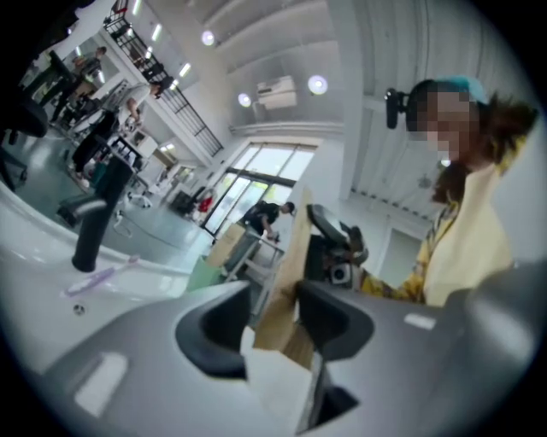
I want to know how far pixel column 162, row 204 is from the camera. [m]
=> 3.225 metres, roughly.
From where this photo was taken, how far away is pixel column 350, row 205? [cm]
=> Roughly 247.9 centimetres from the viewpoint.
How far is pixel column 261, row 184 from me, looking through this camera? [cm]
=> 407.0 centimetres, roughly.
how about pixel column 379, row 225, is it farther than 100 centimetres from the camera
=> yes
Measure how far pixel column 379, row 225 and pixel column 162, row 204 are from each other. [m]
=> 5.626 metres
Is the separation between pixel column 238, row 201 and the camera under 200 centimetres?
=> no
